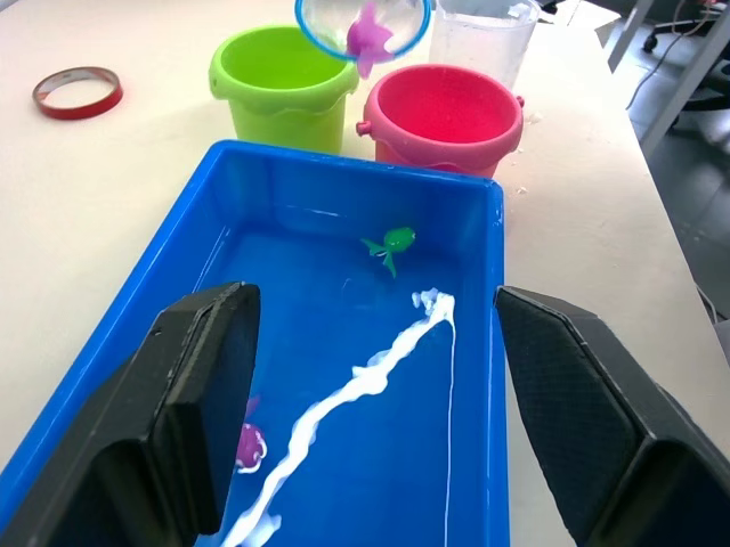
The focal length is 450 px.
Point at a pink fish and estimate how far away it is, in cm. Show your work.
Position in the image: (368, 37)
Edge pixels: (347, 52), (387, 28)
Span in the image = √((387 - 347)² + (52 - 28)²) = 47 px
Physical span ≈ 2.8 cm
Depth = focal length × physical span / span in the image = 450 × 2.8 / 47 = 26.8 cm
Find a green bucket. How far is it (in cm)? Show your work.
Position in the image: (285, 101)
Edge pixels: (208, 73), (345, 95)
Span in the image = √((345 - 208)² + (95 - 73)²) = 139 px
Physical span ≈ 9.7 cm
Depth = focal length × physical span / span in the image = 450 × 9.7 / 139 = 31.4 cm
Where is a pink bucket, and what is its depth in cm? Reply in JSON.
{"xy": [437, 116], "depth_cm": 35.5}
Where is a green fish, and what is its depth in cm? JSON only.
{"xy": [399, 238], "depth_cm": 30.2}
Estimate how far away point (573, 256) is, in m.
0.348
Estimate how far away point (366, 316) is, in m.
0.283
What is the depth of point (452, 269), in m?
0.305
